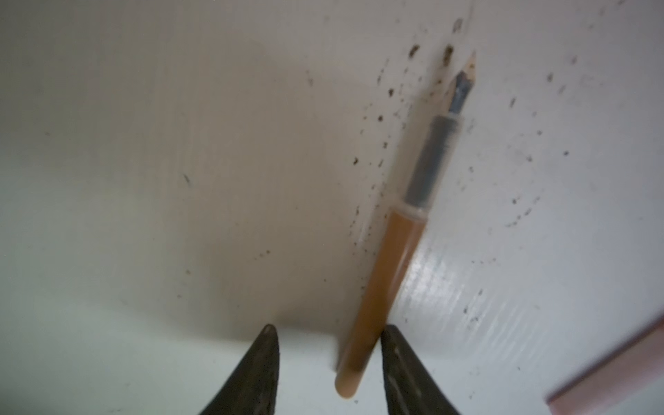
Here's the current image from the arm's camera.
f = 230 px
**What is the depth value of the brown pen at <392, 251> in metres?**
~0.082m

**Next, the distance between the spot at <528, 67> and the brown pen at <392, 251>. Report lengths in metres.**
~0.067m

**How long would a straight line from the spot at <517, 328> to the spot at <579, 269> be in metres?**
~0.032m

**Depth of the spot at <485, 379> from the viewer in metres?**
~0.107m

